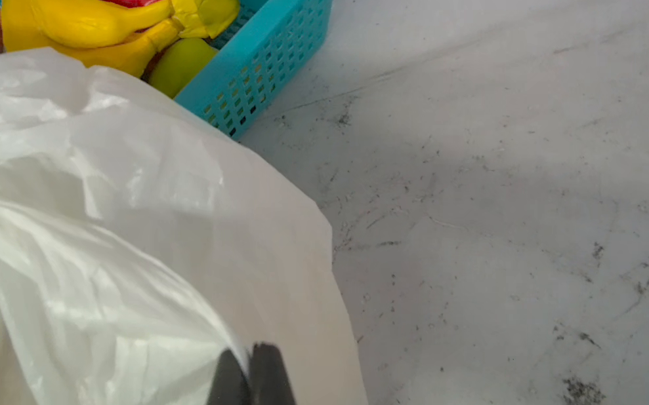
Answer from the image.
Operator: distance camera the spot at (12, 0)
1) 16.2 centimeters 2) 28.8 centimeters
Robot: 2)
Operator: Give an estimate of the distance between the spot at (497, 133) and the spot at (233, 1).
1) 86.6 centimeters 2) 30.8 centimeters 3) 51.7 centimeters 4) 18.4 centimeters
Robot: 4)
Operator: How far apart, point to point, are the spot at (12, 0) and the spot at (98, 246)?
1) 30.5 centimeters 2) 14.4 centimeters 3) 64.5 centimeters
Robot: 1)
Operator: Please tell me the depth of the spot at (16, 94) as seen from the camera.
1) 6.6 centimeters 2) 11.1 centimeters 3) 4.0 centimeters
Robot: 2)
